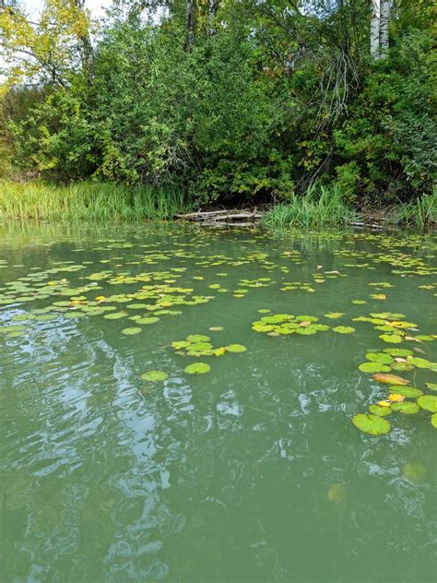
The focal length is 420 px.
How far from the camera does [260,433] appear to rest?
1492mm

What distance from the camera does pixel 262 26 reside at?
10.4m

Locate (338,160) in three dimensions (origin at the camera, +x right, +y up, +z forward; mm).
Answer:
(2727, 2978, 9555)

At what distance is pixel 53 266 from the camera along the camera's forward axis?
14.9ft

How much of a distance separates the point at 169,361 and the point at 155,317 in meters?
0.71

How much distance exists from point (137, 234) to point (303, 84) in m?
5.59

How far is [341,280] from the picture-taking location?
373 centimetres

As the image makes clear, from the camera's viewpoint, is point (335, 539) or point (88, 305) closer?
point (335, 539)

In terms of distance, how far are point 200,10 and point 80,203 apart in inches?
297

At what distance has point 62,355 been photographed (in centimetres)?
216

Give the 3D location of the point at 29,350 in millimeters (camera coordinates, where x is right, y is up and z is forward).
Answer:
(-1003, -311, 2242)

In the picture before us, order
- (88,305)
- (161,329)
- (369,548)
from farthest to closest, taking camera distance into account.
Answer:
(88,305), (161,329), (369,548)

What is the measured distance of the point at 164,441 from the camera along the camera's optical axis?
1.45 metres

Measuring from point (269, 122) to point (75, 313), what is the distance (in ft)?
25.3

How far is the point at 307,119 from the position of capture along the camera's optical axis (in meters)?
9.54

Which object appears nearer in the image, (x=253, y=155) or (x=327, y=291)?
(x=327, y=291)

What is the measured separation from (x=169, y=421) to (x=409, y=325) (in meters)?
1.66

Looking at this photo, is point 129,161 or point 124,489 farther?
point 129,161

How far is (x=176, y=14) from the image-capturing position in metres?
12.2

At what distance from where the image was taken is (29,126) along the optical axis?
14211 mm

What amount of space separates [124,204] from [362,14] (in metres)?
6.83

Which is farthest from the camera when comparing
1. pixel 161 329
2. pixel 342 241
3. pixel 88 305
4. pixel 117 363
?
pixel 342 241

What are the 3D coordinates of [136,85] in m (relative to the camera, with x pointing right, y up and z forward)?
(-1.85, 4.67, 9.55)
